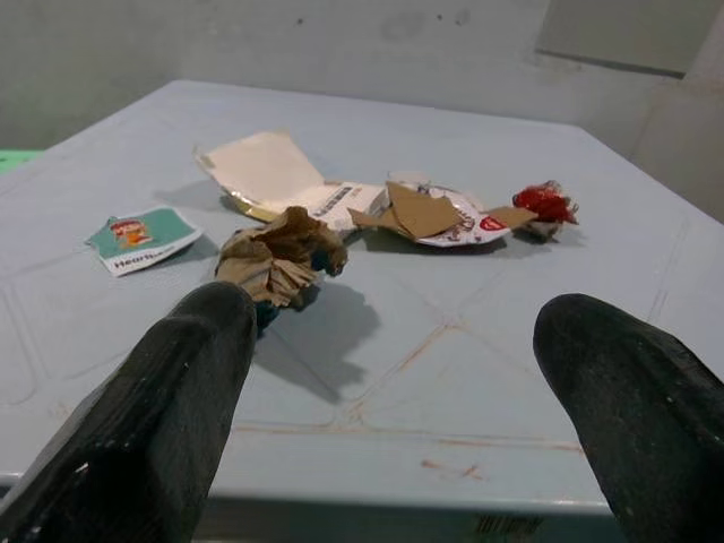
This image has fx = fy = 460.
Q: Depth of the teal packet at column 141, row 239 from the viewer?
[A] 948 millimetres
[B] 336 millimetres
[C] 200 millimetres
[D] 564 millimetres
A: [B]
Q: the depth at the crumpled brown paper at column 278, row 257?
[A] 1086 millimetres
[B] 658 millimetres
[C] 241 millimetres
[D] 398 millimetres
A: [C]
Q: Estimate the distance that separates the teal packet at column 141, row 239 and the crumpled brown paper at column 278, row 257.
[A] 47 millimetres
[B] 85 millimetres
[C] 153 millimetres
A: [C]
